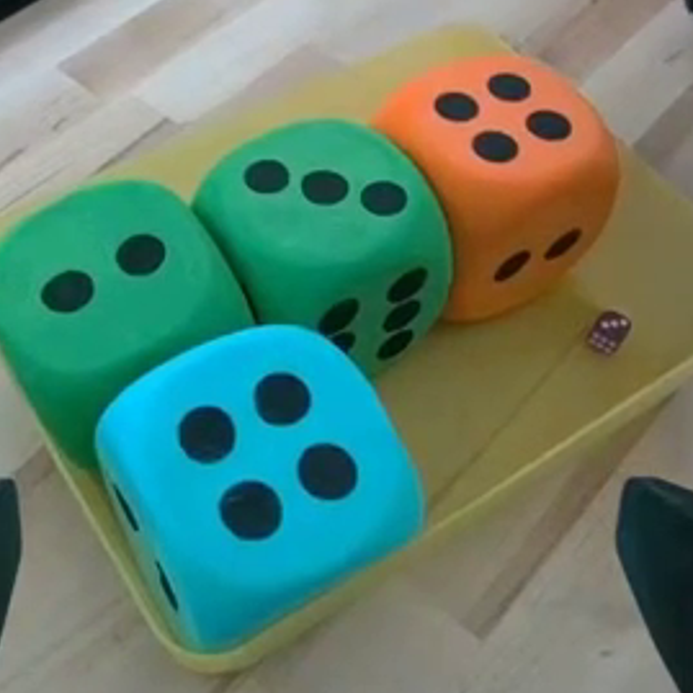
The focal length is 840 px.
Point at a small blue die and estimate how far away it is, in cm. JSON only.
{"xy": [261, 480], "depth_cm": 23.4}
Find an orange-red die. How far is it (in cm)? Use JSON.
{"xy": [508, 140], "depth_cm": 31.3}
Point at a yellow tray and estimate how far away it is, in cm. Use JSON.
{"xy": [503, 395], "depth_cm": 34.9}
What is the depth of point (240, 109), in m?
0.438
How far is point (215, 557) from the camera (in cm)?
22.4
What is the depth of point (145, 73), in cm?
45.2
